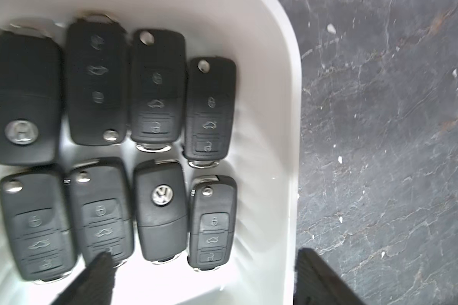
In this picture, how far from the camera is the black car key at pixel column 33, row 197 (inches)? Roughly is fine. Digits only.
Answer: 5
